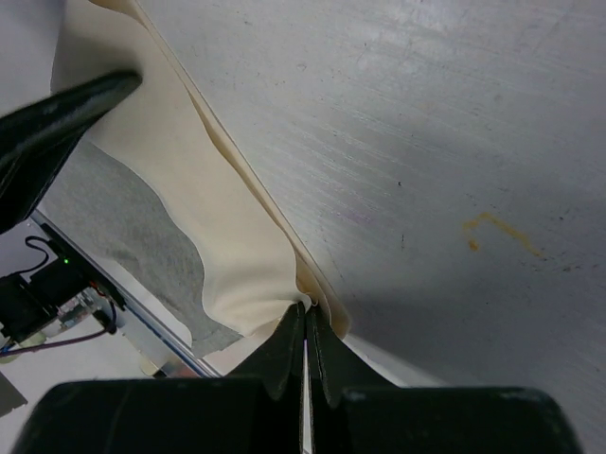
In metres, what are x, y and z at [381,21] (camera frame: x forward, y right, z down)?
(0.062, 0.012, -0.036)

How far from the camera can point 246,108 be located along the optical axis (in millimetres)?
99

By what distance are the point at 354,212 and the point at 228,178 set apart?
48 millimetres

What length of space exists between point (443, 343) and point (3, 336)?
1.902 ft

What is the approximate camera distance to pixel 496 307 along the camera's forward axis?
8.5 centimetres

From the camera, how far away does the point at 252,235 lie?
13.4 centimetres

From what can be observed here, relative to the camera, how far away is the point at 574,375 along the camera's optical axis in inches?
3.26

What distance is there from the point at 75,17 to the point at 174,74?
0.04 meters

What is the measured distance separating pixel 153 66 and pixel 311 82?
0.195 feet

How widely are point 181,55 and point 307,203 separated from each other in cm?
5.4

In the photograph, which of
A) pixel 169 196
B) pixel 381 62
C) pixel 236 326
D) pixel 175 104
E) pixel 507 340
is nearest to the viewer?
pixel 381 62

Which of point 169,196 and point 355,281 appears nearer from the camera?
point 355,281

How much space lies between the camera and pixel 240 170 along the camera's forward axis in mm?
118

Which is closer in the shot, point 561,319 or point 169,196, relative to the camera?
point 561,319

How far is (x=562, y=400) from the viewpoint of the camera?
9.0 centimetres

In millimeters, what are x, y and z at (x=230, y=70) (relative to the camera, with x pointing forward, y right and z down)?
(93, -20, -41)

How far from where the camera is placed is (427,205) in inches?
3.15

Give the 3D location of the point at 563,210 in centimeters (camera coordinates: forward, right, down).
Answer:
(6.2, 4.2, -0.4)

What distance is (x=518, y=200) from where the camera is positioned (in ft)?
0.22

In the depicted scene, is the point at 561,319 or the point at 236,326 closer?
the point at 561,319

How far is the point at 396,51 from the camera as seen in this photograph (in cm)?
6.3

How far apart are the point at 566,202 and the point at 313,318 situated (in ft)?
0.25

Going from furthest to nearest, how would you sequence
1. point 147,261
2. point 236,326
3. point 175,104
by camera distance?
point 147,261 → point 236,326 → point 175,104
